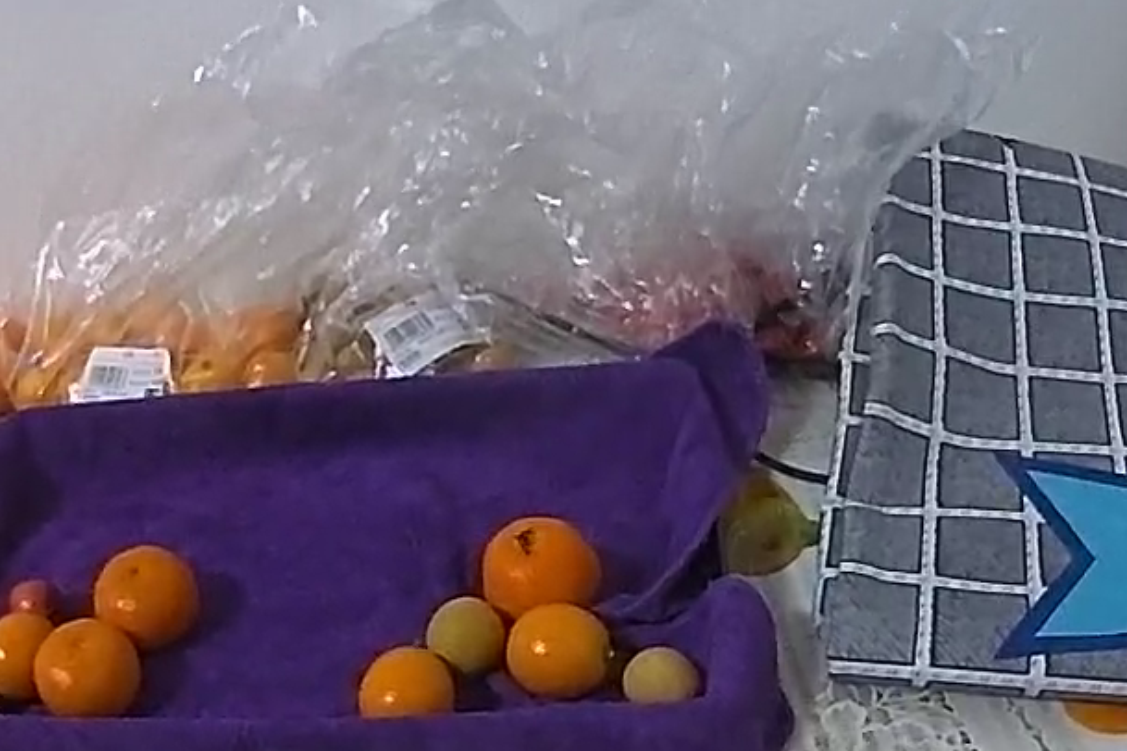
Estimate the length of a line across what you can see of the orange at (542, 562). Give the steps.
Real size ≈ 4.1 cm
Opposite edges: (481, 577), (595, 551)
Size in the image = √((595 − 481)² + (577 − 551)²) = 117 px
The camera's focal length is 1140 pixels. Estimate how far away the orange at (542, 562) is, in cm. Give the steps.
Depth = focal length × real size / size in the image = 1140 × 4.1 / 117 = 39.9 cm
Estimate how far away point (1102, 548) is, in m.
0.402
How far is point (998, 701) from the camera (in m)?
0.372
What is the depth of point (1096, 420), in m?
0.454
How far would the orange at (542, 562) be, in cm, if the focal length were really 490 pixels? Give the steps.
Depth = focal length × real size / size in the image = 490 × 4.1 / 117 = 17.2 cm
